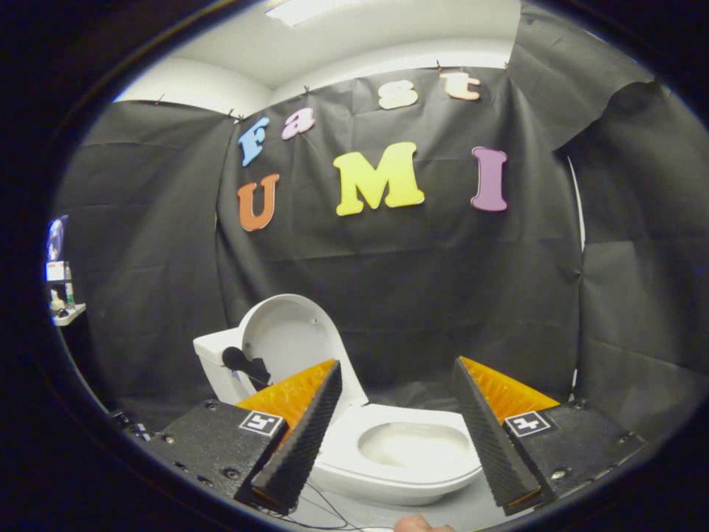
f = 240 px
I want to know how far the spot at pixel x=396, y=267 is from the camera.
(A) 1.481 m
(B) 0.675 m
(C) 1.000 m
C
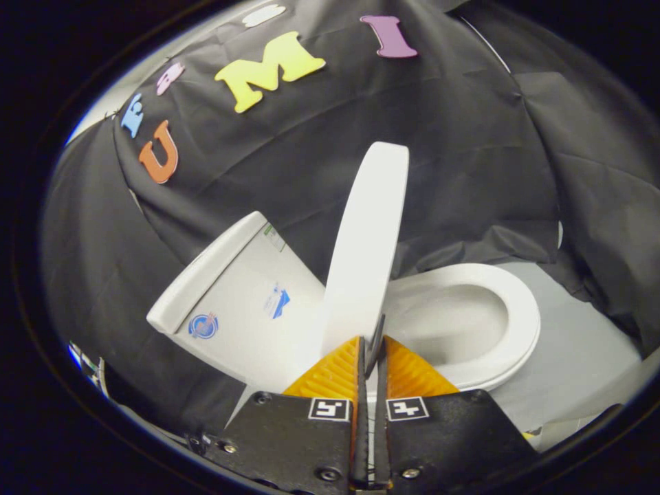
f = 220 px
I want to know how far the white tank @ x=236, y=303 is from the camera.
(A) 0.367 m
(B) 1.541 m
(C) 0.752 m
A
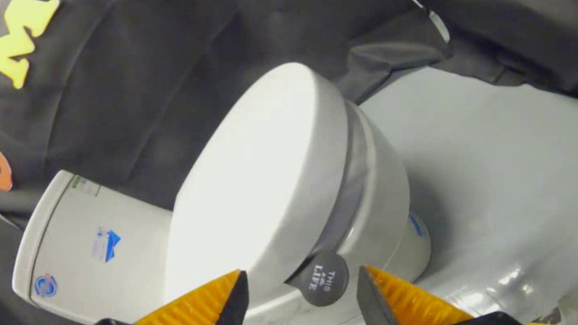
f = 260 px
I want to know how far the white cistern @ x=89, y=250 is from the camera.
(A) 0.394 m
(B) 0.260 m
A
